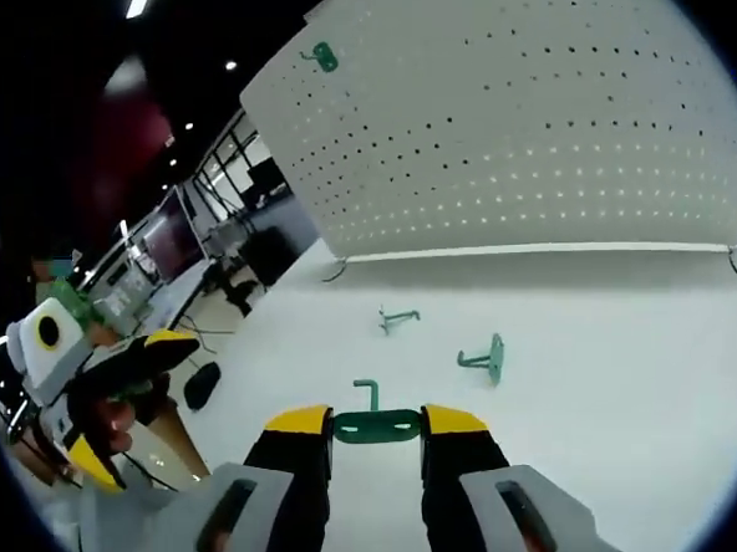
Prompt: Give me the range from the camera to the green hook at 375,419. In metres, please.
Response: 0.102m.

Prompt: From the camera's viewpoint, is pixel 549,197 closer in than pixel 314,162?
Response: Yes

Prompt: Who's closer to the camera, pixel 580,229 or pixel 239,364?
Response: That would be pixel 580,229.

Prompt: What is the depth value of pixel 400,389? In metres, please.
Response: 0.231m or so.

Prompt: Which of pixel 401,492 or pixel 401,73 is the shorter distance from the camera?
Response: Pixel 401,492 is closest.

